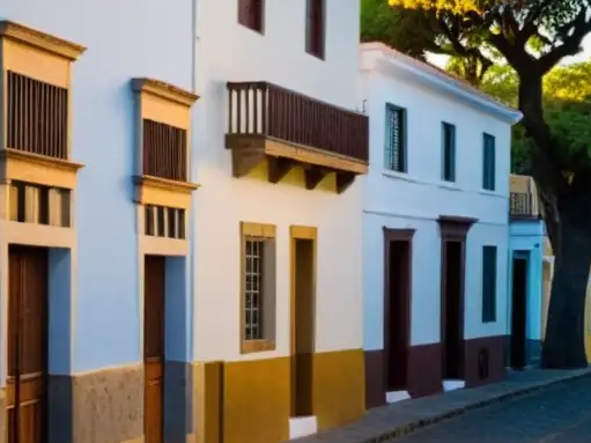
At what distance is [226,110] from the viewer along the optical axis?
19.4 m

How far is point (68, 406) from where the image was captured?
1427 cm

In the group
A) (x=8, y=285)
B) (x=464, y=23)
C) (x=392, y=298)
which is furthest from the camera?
(x=464, y=23)

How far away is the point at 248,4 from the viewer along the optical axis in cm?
2045

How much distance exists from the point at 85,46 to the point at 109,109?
96 centimetres

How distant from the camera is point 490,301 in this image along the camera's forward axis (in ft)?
118

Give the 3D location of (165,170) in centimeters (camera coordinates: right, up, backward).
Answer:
(-126, 49, -1698)

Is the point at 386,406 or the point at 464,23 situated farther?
the point at 464,23

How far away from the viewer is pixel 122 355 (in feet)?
51.8

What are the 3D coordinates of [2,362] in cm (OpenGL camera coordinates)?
(-218, -105, -1298)

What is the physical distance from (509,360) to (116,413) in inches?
1137

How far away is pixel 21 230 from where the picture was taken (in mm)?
13307

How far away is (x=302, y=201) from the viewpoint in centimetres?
2263

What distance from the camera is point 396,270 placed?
1170 inches

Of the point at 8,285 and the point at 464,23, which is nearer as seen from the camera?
the point at 8,285

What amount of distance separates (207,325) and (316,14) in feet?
20.8

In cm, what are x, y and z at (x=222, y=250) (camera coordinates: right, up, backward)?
(-80, -32, -1927)

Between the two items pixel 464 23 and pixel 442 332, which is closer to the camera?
pixel 442 332

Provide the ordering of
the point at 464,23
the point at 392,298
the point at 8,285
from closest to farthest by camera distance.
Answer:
1. the point at 8,285
2. the point at 392,298
3. the point at 464,23

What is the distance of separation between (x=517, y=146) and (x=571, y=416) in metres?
14.5

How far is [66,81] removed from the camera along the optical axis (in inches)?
558

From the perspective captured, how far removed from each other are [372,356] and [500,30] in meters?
13.4

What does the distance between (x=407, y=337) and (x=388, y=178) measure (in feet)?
9.74
